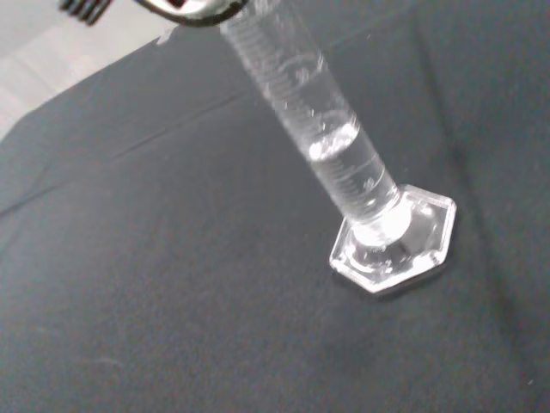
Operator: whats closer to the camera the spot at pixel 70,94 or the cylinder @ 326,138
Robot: The cylinder @ 326,138.
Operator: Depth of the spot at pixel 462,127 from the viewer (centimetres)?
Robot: 28.5cm.
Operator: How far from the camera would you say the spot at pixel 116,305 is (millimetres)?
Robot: 340mm.
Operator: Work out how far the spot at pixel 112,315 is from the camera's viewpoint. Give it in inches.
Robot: 13.2in.
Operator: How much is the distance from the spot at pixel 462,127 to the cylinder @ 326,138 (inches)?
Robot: 4.5in.
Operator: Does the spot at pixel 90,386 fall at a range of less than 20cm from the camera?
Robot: Nope.
